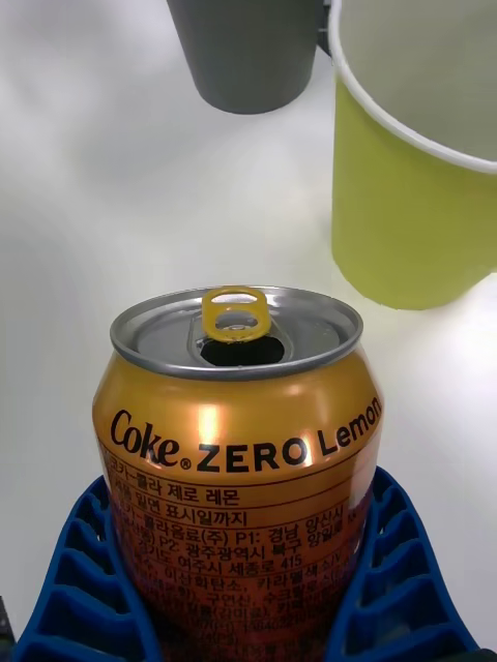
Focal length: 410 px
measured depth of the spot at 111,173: 50.9 centimetres.
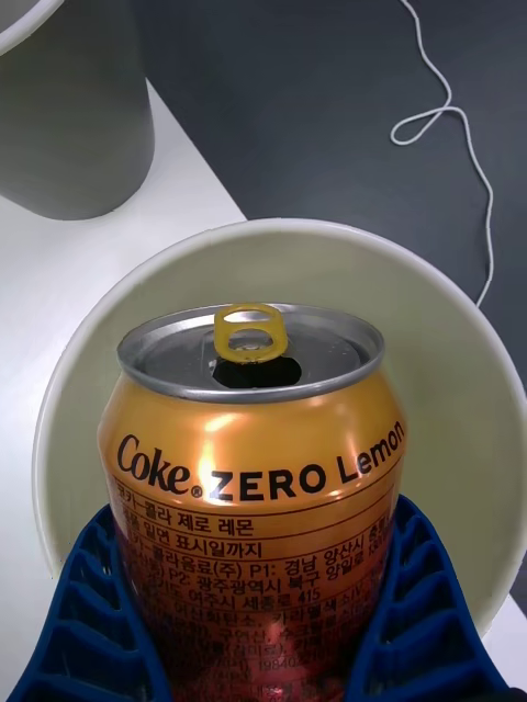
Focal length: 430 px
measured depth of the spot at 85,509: 19.4 centimetres.
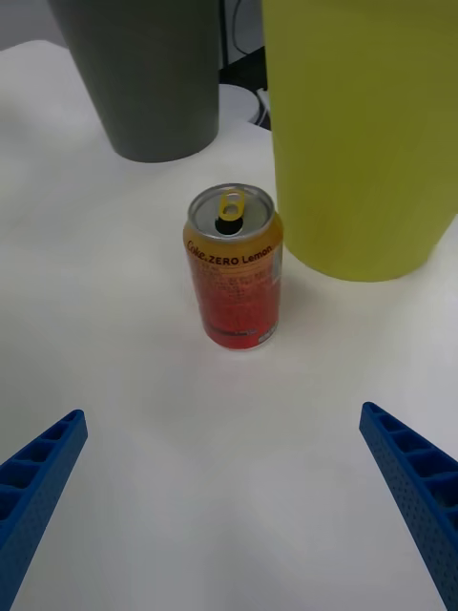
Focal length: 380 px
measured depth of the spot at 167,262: 38.4 centimetres.
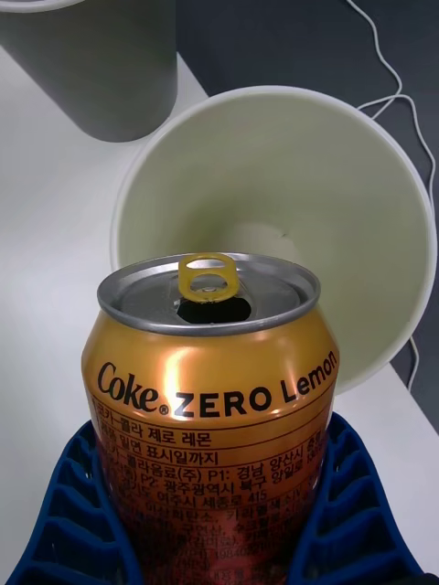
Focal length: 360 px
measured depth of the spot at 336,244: 32.7 centimetres.
